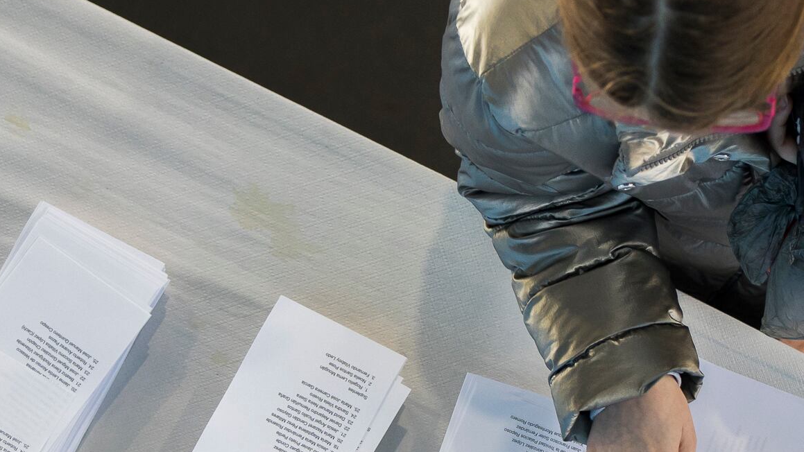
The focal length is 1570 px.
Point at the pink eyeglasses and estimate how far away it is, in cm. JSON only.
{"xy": [642, 123], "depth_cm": 88.7}
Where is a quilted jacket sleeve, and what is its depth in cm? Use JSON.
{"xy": [565, 254], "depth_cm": 114.2}
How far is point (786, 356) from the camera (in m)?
1.285
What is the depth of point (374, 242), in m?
1.326
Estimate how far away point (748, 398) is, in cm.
127.6
